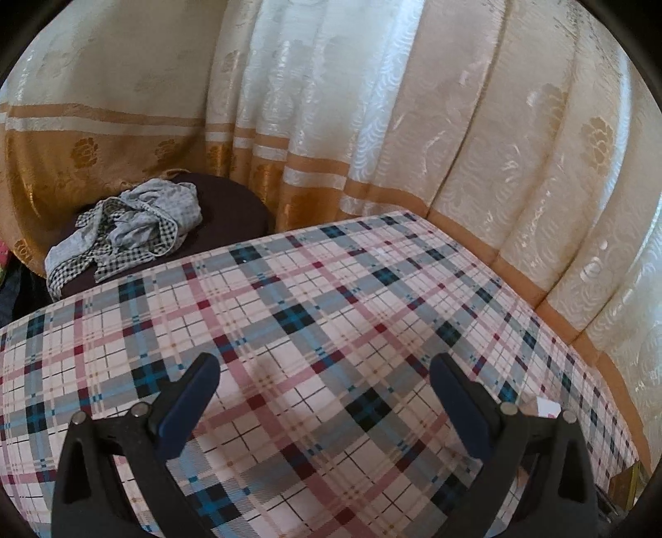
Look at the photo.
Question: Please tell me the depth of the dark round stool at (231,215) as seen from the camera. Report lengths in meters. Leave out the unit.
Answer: 0.57

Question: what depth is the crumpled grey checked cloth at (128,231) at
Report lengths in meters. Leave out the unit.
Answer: 0.39

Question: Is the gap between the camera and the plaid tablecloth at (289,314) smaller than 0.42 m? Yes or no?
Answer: Yes

